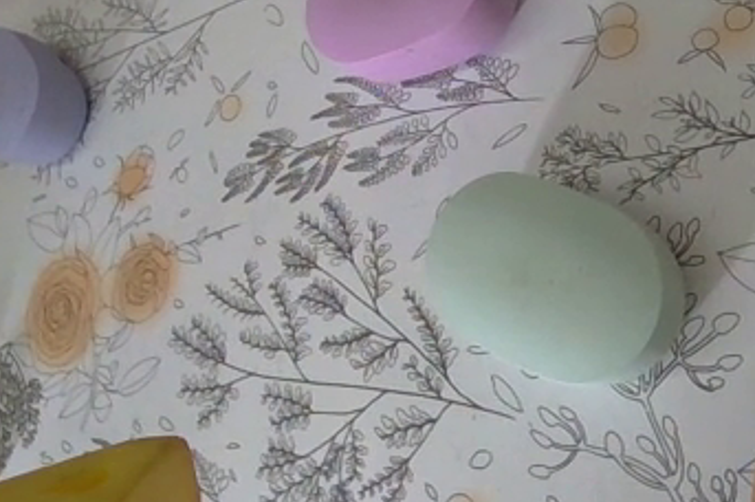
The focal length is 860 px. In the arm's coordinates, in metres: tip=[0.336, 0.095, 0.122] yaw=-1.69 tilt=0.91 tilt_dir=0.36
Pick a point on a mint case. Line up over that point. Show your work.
Mint case: pixel (553, 278)
Spot straight below the gripper: (733, 457)
Offset right in the picture: about -0.028 m
Offset up in the picture: about 0.037 m
Picture right, in the arm's axes = (cos(yaw), sin(yaw)) = (cos(-1.69), sin(-1.69)) = (-0.119, -0.993)
Picture up, in the arm's axes = (-sin(yaw), cos(yaw)) = (0.993, -0.119)
Move = offset right * picture right + offset up * picture up = -0.028 * (-0.119, -0.993) + 0.037 * (0.993, -0.119) = (0.040, 0.023) m
Target = tip + move = (0.336, 0.095) + (0.040, 0.023) = (0.376, 0.118) m
Distance to move = sqrt(0.040^2 + 0.023^2) = 0.046 m
Lined up already (within 0.02 m)? 0.046 >= 0.02, so no
